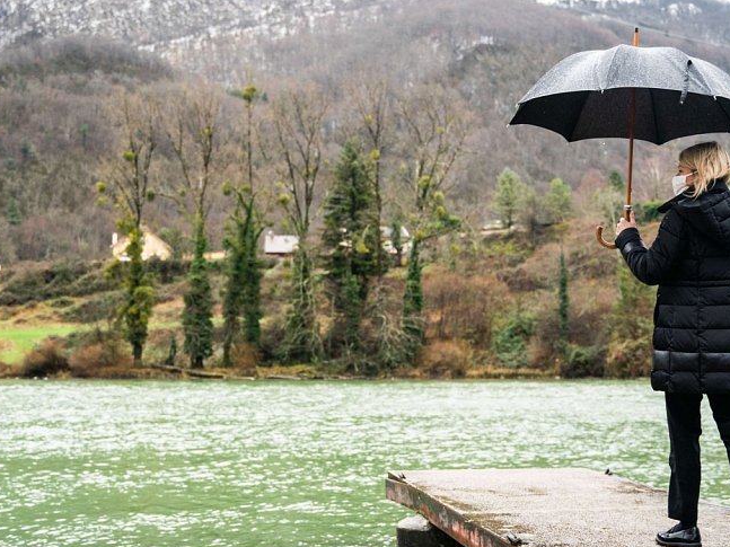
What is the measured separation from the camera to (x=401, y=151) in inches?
2400

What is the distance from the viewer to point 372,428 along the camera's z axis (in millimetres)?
20917

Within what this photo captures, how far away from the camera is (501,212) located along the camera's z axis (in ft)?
233

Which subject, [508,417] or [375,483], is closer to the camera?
[375,483]

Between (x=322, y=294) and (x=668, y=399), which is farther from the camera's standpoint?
(x=322, y=294)

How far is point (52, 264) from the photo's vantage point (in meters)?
66.3

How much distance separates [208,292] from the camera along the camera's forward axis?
42610 millimetres

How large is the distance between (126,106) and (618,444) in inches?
1339

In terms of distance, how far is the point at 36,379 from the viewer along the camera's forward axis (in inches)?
1534

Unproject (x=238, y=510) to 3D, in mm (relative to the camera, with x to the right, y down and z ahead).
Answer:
(-1432, 2683, 11437)

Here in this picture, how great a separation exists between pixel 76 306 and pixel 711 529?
5658 cm

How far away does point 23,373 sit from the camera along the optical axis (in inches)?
1576

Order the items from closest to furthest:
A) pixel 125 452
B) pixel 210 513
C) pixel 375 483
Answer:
pixel 210 513
pixel 375 483
pixel 125 452

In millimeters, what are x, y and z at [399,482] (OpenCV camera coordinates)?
(255, 1521, 7359)

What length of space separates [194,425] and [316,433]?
315 centimetres

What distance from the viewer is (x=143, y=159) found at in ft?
153

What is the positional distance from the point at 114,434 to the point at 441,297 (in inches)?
1039

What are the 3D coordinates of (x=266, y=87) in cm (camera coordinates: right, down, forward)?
(-543, -1029, 5539)

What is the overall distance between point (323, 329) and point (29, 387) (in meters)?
13.2

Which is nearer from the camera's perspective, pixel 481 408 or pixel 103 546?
pixel 103 546

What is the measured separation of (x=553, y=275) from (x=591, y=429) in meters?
31.1

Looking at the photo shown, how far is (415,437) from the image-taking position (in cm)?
1898

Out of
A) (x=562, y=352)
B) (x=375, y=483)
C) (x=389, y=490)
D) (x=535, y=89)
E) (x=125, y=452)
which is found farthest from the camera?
(x=562, y=352)
